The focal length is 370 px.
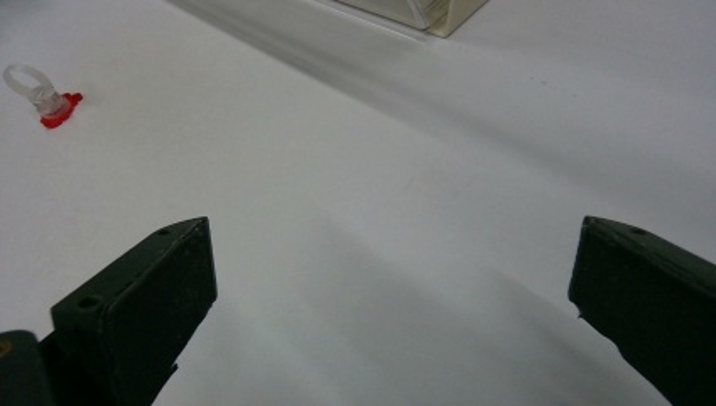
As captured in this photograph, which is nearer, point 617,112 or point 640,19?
point 617,112

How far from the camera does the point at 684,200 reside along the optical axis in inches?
5.05

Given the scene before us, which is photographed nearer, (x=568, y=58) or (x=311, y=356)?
(x=311, y=356)

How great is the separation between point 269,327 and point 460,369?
2.55 inches

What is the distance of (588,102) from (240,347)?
173 millimetres

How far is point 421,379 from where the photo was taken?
0.366 feet

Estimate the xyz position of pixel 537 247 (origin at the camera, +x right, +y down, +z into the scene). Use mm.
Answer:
(63, 16, 128)

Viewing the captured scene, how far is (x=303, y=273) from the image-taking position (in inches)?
5.42

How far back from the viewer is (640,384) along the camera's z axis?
10.2 centimetres

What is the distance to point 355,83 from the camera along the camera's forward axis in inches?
7.53

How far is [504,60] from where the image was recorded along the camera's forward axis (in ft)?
0.600

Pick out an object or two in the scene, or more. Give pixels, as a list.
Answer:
- ring [43, 97]

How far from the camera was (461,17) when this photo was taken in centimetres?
19.9

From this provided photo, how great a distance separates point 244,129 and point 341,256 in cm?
9.1

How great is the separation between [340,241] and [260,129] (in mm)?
78

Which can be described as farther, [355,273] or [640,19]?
[640,19]

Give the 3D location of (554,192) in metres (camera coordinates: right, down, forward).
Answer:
(0.075, -0.004, 0.138)

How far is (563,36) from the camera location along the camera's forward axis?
0.185 m
